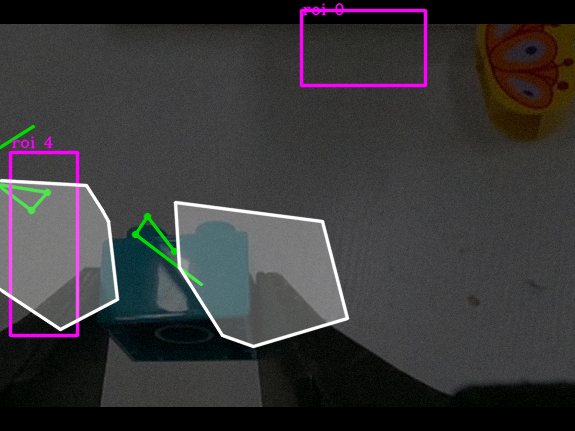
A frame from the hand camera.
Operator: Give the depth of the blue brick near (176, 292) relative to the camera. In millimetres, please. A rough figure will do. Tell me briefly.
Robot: Somewhere near 130 millimetres.
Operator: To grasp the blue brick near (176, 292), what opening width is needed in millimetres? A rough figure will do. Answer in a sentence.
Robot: I'd estimate 32 millimetres.
